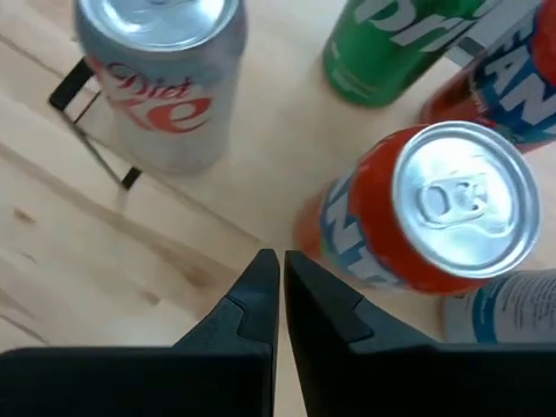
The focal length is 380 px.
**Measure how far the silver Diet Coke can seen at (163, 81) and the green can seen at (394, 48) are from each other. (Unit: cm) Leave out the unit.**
13.0

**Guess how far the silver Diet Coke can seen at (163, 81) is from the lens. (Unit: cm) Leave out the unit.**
12.9

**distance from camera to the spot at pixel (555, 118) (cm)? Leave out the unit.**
18.8

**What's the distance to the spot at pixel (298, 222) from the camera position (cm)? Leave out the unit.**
24.3

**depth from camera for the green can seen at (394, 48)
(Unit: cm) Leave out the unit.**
20.1

